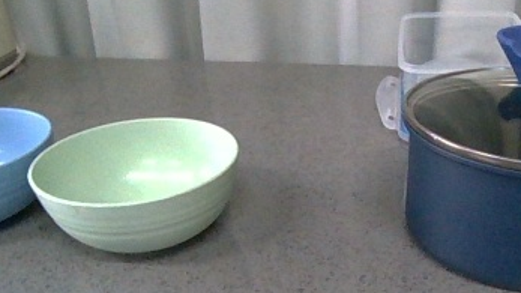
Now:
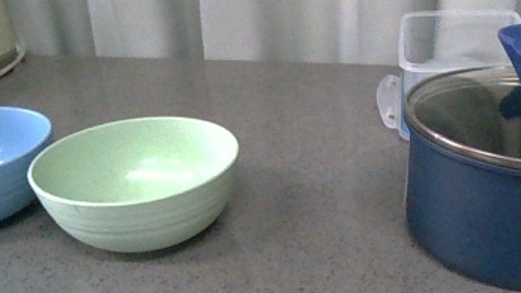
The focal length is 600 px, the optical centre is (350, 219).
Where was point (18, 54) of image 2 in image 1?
[18, 56]
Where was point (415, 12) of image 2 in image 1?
[414, 13]
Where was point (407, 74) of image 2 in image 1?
[407, 75]
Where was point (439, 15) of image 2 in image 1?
[438, 17]
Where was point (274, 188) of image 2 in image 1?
[273, 189]
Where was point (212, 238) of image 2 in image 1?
[212, 238]
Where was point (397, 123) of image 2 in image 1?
[396, 125]
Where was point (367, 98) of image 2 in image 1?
[366, 99]
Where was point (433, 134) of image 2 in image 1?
[432, 135]
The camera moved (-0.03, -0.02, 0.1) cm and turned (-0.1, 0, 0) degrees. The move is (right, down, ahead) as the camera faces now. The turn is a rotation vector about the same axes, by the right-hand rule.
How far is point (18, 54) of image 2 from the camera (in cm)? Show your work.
In image 1: (18, 56)
Lens distortion: small
With the camera's turn undone = (18, 56) rotated by (0.1, 0, 0) degrees = (18, 55)
Disparity in y = 55 − 54 = 1 px, too small to triangulate
Depth by eye ≈ 77.4 cm
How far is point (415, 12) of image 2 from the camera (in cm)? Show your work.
In image 1: (414, 13)
Lens distortion: small
With the camera's turn undone = (414, 13) rotated by (0.1, 0, 0) degrees = (414, 12)
Disparity in x = 414 − 415 = -1 px, too small to triangulate
Depth by eye ≈ 73.2 cm
